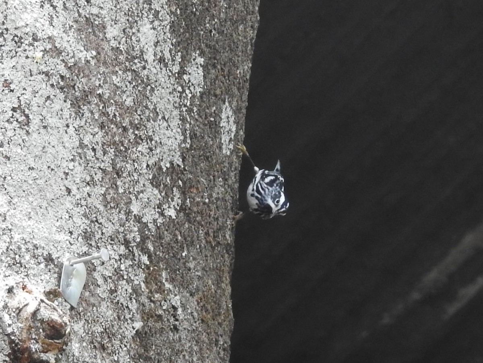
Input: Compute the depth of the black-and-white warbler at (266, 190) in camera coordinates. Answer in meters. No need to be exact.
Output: ~0.87 meters
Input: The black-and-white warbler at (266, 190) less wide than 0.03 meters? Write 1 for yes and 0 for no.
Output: 0
